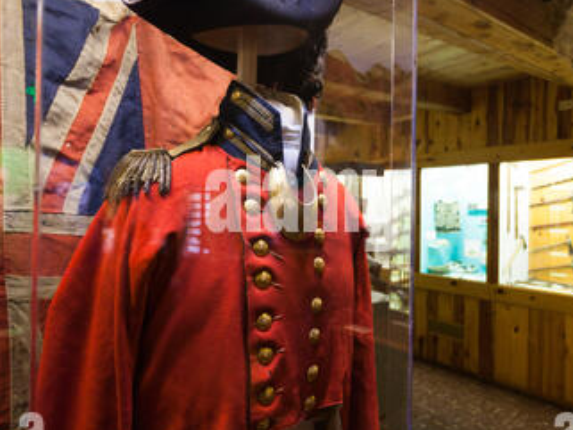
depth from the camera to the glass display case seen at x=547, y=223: 4.21 meters
